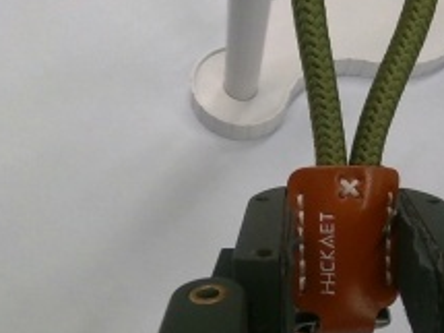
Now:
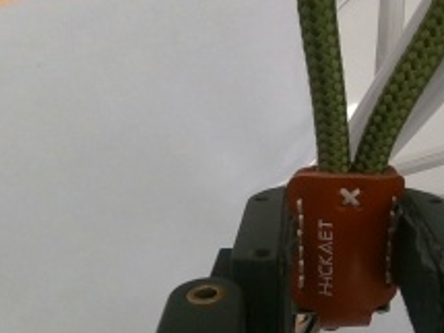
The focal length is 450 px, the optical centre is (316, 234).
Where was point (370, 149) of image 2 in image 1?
on the gripper
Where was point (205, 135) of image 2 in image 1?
[151, 17]
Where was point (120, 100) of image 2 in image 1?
out of view
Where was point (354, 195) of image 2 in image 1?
moved
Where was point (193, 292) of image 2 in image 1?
on the gripper
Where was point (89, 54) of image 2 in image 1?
out of view
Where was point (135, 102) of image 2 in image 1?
out of view
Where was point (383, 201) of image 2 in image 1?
on the gripper
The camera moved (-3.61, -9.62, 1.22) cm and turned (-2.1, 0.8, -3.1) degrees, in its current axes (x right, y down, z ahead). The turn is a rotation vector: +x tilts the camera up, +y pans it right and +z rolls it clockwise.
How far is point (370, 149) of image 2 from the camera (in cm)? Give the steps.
Match in image 1: it moves with the camera, so can't triangulate
Depth by eye ≈ 9.9 cm
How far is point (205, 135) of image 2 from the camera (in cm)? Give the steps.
Match in image 1: (151, 17)
Lens distortion: small
With the camera's turn undone = (151, 17) rotated by (2.1, -0.8, 3.1) degrees = (153, -14)
Parallax in y = -14 - 135 = -149 px
Pixels from centre = -14 - 234 = -248 px
Depth = (focal length * move down - pixels from centre * move ahead) / parallax = (450 * (-9.62) - (-248) * 1.22) / (-149) = (-4329 - (-302.56)) / (-149) = -4026.44 / (-149) = 27.0 cm
